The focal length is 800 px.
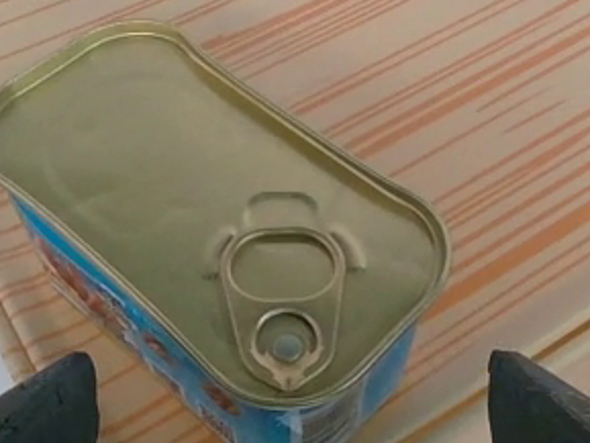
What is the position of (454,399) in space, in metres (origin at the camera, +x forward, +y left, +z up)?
(0.182, -0.037, -0.041)

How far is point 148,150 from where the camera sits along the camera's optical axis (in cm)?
16.8

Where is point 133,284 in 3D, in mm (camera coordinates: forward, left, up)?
(149, 30, -12)

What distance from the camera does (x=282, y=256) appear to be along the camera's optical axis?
15.2cm

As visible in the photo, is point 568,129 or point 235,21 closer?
point 568,129

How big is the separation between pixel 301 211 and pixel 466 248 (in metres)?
0.064

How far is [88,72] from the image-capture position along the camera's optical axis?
7.10 inches

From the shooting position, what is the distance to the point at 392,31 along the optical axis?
0.814ft

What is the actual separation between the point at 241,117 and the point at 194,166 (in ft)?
0.054

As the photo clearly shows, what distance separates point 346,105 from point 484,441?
102mm

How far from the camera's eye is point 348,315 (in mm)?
145

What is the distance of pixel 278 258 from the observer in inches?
5.95

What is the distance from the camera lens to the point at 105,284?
15.7cm

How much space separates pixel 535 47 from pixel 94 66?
134 millimetres

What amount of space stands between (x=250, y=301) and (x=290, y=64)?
0.114 m

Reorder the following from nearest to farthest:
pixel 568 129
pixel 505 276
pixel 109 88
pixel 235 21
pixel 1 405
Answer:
pixel 1 405 < pixel 109 88 < pixel 505 276 < pixel 568 129 < pixel 235 21

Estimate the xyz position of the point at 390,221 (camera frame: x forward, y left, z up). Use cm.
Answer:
(15.6, -1.9, 0.0)

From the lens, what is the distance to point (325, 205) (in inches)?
6.25

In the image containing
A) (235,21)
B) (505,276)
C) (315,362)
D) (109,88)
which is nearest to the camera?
(315,362)

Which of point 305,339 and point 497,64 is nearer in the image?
point 305,339

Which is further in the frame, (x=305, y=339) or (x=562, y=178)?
(x=562, y=178)

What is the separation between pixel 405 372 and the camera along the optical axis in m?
0.185

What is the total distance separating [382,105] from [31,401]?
0.146 m
